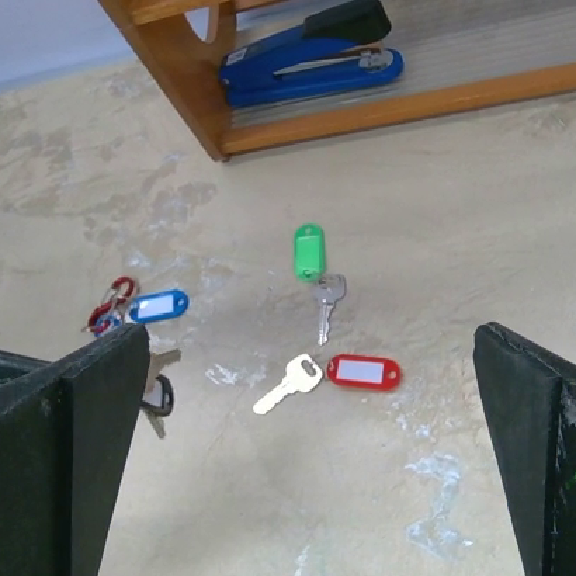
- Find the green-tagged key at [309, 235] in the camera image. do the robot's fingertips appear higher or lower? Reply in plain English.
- The robot's fingertips are lower in the camera image.
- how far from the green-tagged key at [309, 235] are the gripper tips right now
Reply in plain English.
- The green-tagged key at [309, 235] sits 28 centimetres from the gripper's fingertips.
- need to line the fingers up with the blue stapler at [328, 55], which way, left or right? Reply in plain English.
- From the hand's current position, the blue stapler at [328, 55] is to the right.
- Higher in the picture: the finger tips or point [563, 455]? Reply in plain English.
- In the picture, the finger tips appear higher than point [563, 455].
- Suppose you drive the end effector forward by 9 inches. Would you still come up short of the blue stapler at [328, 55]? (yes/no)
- Yes
